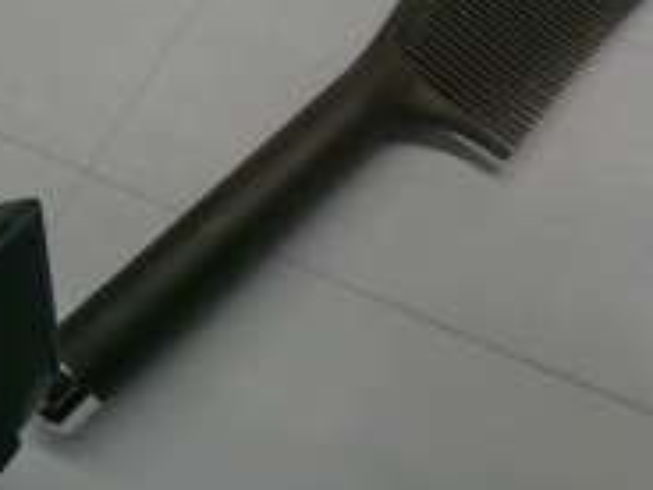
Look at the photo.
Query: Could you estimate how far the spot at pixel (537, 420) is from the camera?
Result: 7 in
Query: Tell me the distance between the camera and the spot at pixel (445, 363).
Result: 7 in
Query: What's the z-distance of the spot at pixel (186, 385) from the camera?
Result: 7 in
